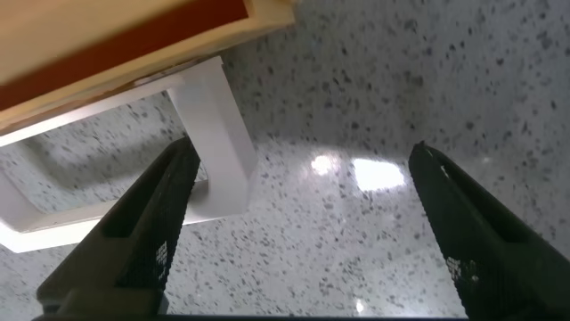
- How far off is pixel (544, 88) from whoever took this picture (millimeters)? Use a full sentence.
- The distance from the camera to pixel (544, 88) comes out to 110 millimetres.
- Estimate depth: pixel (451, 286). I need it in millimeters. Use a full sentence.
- The z-distance from the camera to pixel (451, 286) is 159 millimetres.
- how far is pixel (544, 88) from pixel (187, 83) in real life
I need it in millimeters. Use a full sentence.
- The segment joining pixel (187, 83) and pixel (544, 88) has a length of 133 millimetres.
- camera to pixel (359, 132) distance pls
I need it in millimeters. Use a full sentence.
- In camera coordinates, pixel (359, 132) has a depth of 130 millimetres.
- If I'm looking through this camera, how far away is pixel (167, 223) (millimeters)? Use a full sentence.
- Measured from the camera, pixel (167, 223) is 91 millimetres away.
